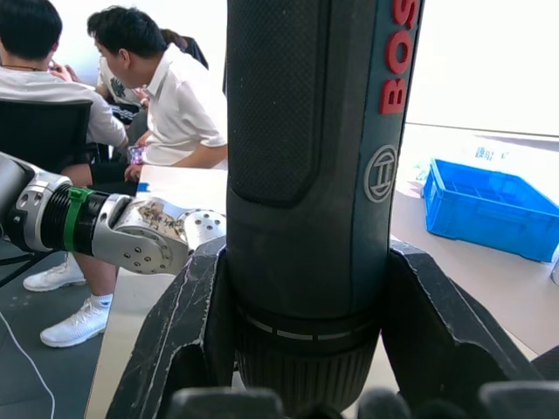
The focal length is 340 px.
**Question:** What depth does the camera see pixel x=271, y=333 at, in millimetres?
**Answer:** 73mm

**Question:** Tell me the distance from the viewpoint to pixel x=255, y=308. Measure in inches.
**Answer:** 2.9in

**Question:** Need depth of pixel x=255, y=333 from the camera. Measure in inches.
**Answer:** 3.0in

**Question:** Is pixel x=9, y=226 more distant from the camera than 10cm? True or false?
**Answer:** true

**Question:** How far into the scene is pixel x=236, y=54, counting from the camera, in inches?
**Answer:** 2.4in

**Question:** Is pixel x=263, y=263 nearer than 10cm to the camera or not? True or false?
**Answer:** true

